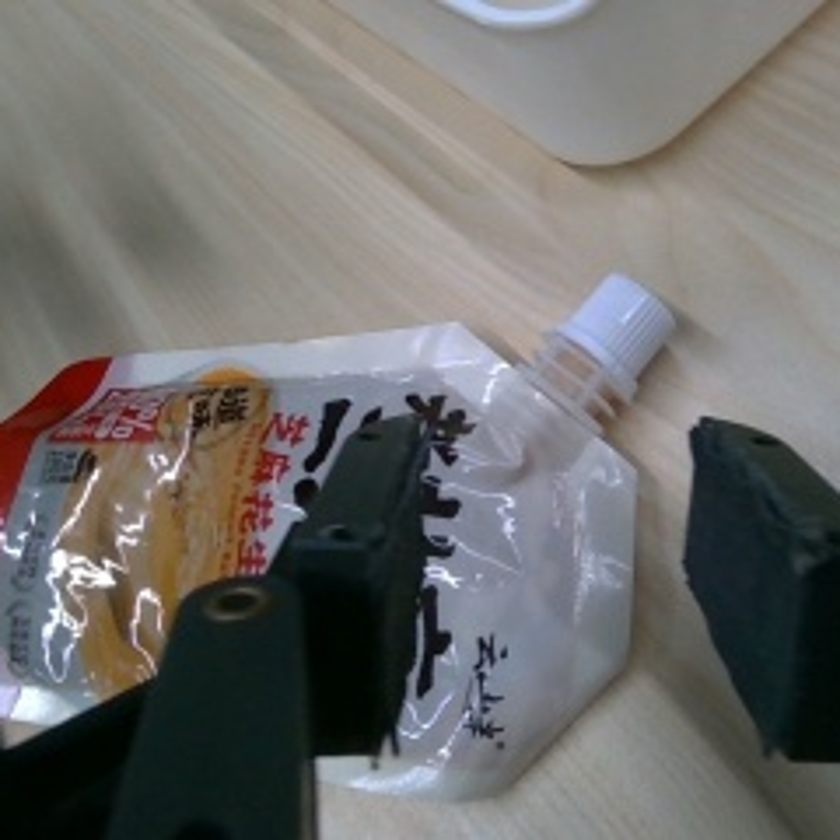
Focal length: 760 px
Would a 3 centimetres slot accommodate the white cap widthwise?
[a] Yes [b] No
[a] Yes
